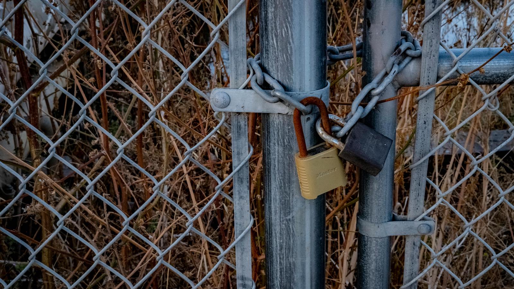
Question: Tell me the actual length of the rusty padlock shackle at pixel [299, 122].
[1] 6.7cm
[2] 2.6cm
[3] 4.2cm
Answer: [1]

Question: real length of the black padlock at pixel [359, 145]?
[1] 8.5cm
[2] 6.0cm
Answer: [1]

Question: Determine the physical width of the master padlock at pixel [316, 158].
[1] 10.0cm
[2] 2.2cm
[3] 4.7cm
Answer: [3]

Question: width of the black padlock at pixel [359, 145]?
[1] 4.4cm
[2] 9.2cm
Answer: [1]

Question: What is the true length of the master padlock at pixel [316, 158], not its size in pixels?
[1] 22.4cm
[2] 47.2cm
[3] 10.6cm
[4] 5.1cm
Answer: [3]

Question: Please estimate the real-world length of the fence post clamp at pixel [257, 101], taking its longest visible dimension.
[1] 48.3cm
[2] 25.3cm
[3] 92.4cm
[4] 13.2cm
Answer: [4]

Question: Looking at the fence post clamp at pixel [257, 101], how wide is it?
[1] 2.3cm
[2] 1.2cm
[3] 4.6cm
[4] 0.6cm
Answer: [1]

Question: From this photo, how wide is the rusty padlock shackle at pixel [299, 122]?
[1] 4.3cm
[2] 8.4cm
Answer: [1]

